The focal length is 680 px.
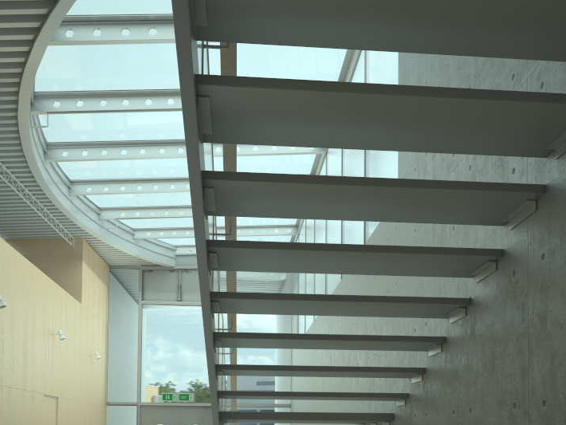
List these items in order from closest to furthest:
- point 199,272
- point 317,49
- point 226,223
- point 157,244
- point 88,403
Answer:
point 199,272
point 226,223
point 317,49
point 88,403
point 157,244

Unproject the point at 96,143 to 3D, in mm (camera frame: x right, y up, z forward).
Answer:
(-2922, 1019, 11456)

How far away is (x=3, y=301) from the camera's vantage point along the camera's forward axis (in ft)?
32.0

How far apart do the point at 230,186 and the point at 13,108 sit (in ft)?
22.5

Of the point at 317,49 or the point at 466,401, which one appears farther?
the point at 317,49

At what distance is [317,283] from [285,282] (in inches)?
229

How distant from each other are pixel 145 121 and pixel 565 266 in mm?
8709

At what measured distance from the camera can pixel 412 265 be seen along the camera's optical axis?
373 centimetres

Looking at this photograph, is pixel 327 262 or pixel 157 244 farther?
pixel 157 244

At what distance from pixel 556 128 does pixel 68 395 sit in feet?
39.4

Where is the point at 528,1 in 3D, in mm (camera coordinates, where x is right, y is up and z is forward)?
(790, 648, 2433)

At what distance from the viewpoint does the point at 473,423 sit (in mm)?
3692

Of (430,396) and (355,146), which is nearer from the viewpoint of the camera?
(355,146)

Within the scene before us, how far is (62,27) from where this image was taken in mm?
8273

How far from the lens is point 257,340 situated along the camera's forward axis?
172 inches

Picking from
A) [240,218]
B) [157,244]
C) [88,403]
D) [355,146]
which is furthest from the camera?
[157,244]

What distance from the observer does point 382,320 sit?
21.0 feet

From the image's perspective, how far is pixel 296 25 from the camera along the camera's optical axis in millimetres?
2579

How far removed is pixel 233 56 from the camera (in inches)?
143

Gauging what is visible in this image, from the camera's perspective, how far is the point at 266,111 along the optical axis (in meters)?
2.81

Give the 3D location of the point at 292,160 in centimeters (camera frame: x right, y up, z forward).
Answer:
(17, 85, 1267)

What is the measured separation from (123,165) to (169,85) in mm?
3049

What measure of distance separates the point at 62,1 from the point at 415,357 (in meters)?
4.59
